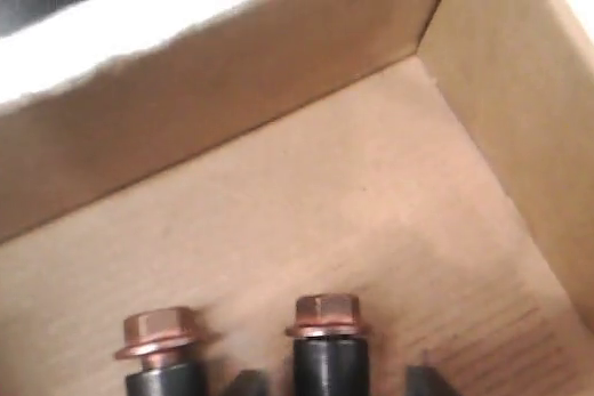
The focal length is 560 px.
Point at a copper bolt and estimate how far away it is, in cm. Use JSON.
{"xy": [157, 336], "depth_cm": 11.4}
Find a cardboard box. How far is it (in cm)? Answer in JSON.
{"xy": [505, 223], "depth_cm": 13.7}
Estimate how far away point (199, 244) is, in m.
0.130
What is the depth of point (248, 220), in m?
0.132
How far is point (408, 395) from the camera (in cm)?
9.9
